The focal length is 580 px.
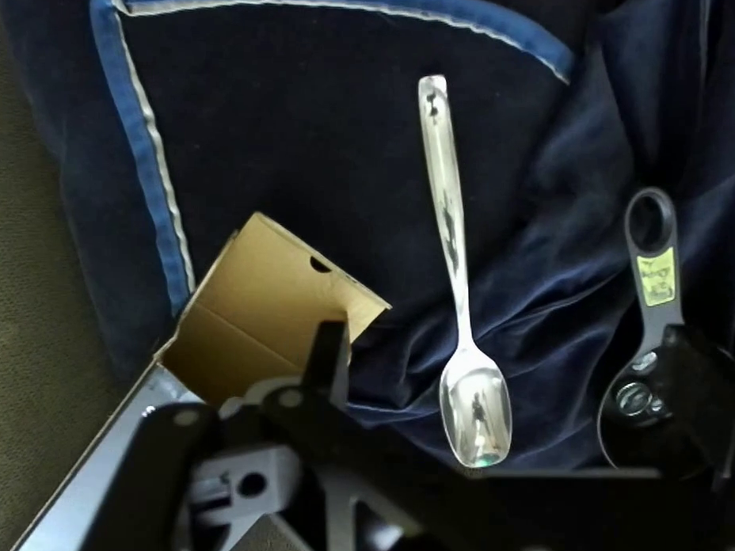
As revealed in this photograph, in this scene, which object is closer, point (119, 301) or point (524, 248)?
point (524, 248)

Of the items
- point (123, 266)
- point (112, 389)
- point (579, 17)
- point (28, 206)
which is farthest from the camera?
point (112, 389)

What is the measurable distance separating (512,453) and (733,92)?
21.8 cm

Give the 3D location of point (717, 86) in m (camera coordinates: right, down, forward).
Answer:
(0.162, -0.087, 0.263)

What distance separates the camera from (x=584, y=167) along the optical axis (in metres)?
0.304

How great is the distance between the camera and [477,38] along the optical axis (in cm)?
29.2

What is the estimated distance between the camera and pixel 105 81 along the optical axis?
322 millimetres

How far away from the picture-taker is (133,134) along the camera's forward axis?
12.82 inches

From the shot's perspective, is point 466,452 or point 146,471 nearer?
point 146,471

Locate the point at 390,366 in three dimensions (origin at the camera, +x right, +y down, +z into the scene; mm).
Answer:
(13, 50, 316)

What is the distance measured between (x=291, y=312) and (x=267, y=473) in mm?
207

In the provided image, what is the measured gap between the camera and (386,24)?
296mm

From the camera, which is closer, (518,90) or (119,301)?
(518,90)

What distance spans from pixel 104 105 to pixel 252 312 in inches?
5.50

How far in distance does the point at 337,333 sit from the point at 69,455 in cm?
36.3

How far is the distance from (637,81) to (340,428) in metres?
0.265

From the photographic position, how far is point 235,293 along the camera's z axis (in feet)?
1.038

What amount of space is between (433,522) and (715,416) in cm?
8.8

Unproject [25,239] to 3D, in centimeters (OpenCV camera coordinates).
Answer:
(-23.3, -2.4, 40.7)

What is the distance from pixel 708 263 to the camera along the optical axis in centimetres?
28.7

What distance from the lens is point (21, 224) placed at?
406 millimetres

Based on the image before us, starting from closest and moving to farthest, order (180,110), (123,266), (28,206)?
(180,110), (123,266), (28,206)

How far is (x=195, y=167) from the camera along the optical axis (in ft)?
1.051
